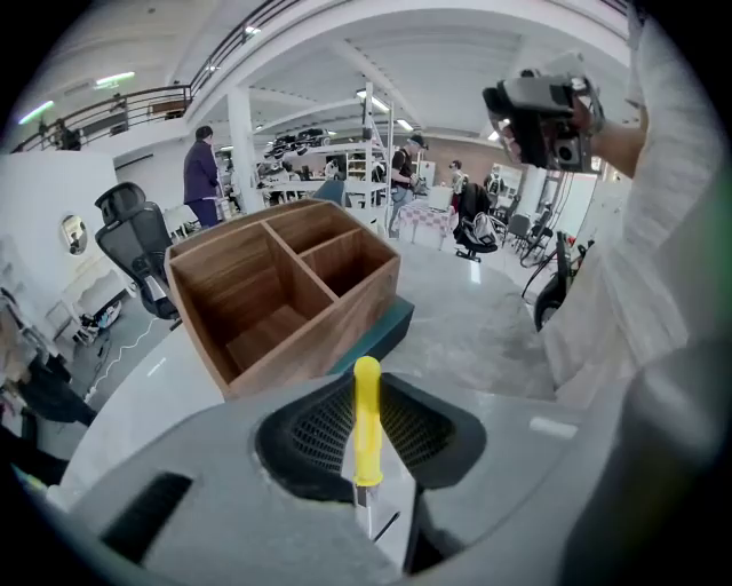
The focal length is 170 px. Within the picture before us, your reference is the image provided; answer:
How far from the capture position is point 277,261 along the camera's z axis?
170mm

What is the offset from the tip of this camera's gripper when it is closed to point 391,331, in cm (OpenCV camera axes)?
(2.2, 0.0, 9.4)

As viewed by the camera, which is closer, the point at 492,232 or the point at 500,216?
the point at 492,232

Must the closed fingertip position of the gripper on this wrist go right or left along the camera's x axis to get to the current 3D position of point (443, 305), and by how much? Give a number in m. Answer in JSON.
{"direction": "right", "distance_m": 0.148}

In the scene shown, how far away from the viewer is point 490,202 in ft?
6.599

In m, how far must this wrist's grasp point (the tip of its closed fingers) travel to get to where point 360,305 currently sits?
0.062

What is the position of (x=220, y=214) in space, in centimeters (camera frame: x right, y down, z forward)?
(-448.6, -222.4, 412.9)

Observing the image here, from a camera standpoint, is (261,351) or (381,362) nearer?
(261,351)

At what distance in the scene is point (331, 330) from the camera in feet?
0.439

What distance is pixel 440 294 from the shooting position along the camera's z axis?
360 millimetres

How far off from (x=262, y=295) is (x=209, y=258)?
7.4 cm

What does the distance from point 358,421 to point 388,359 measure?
0.152 meters

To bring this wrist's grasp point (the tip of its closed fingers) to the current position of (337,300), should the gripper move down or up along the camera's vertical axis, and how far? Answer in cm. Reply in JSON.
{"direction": "up", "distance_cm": 4.3}

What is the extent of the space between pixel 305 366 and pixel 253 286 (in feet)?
0.356

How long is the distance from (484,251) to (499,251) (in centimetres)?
145.5

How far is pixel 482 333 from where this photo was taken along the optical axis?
0.276 meters

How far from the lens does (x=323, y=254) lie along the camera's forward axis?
168 millimetres

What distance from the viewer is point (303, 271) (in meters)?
0.141

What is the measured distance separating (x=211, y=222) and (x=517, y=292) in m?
6.037

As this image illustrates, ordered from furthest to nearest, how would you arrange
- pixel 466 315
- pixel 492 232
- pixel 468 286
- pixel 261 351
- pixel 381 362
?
pixel 492 232
pixel 468 286
pixel 466 315
pixel 381 362
pixel 261 351

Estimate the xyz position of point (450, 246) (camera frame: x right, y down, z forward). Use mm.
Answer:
(1405, -684, 2717)

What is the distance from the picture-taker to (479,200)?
2.004m

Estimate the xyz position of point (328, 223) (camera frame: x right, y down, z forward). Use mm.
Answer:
(-50, -85, 220)

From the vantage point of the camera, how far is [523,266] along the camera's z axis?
2529 millimetres

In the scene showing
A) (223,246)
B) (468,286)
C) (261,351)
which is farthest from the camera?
(468,286)

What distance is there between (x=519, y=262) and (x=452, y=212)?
6.096 feet
